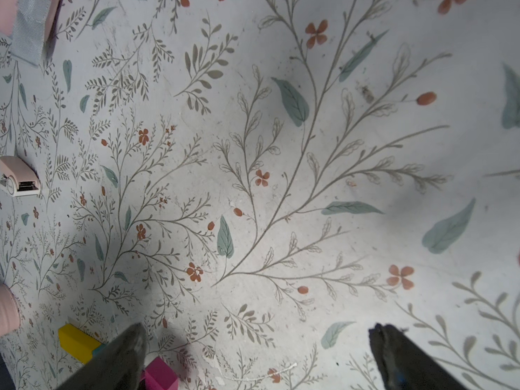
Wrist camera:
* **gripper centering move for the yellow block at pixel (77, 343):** left by 264 millimeters; down by 220 millimeters
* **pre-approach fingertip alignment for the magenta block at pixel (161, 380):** left by 94 millimeters; down by 135 millimeters
